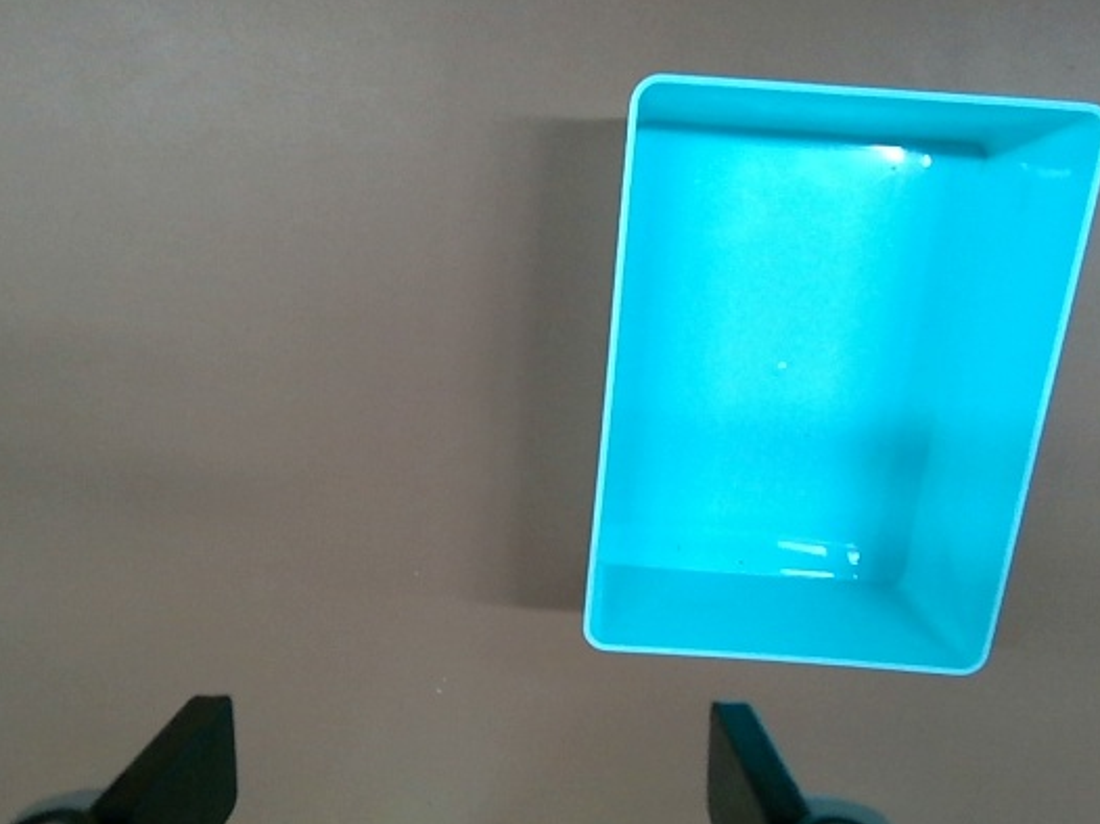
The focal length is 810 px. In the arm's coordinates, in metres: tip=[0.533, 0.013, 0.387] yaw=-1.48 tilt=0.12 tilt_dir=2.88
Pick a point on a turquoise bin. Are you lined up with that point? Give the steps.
Turquoise bin: pixel (841, 360)
Going straight down, the gripper lands at: (534, 380)
Error right in the picture ~ 0.202 m
Error up in the picture ~ 0.014 m
Picture right, in the arm's axes = (cos(yaw), sin(yaw)) = (cos(-1.48), sin(-1.48)) = (0.091, -0.996)
Picture up, in the arm's axes = (-sin(yaw), cos(yaw)) = (0.996, 0.091)
Move = error right * picture right + error up * picture up = 0.202 * (0.091, -0.996) + 0.014 * (0.996, 0.091) = (0.032, -0.200) m
New position = tip + move = (0.533, 0.013) + (0.032, -0.200) = (0.565, -0.187) m
Distance to move = sqrt(0.032**2 + (-0.200)**2) = 0.203 m
Lined up (within 0.02 m)? 0.203 >= 0.02, so no
